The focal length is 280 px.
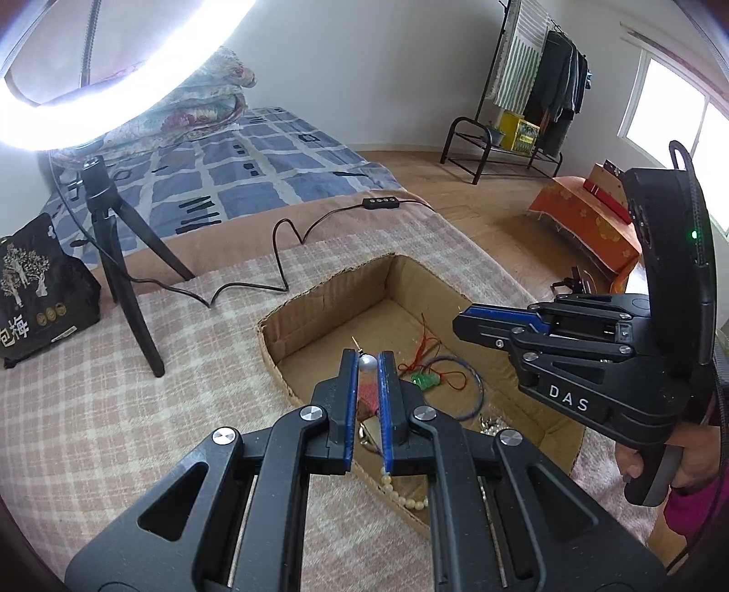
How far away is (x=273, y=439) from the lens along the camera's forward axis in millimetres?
63

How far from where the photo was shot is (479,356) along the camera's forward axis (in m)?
0.259

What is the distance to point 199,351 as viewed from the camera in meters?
0.234

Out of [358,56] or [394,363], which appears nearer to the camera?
[394,363]

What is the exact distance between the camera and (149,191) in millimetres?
450

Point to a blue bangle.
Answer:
[473, 387]

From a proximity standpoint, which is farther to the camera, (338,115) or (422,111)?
(422,111)

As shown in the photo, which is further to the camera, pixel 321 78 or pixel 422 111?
pixel 422 111

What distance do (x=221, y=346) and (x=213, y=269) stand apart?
0.114 metres

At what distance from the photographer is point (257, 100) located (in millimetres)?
1089

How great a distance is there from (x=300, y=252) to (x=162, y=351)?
0.210m

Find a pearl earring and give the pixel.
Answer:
[367, 363]

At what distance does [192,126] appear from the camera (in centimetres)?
66.2

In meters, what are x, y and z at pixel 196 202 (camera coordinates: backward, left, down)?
(-0.438, 0.314, -0.158)

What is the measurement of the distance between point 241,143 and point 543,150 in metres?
2.295

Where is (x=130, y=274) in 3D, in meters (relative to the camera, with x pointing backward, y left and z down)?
(-0.274, 0.309, -0.017)

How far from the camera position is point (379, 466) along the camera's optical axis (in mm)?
189

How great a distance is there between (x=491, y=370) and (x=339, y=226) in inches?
11.39

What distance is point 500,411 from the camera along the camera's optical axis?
0.232 metres
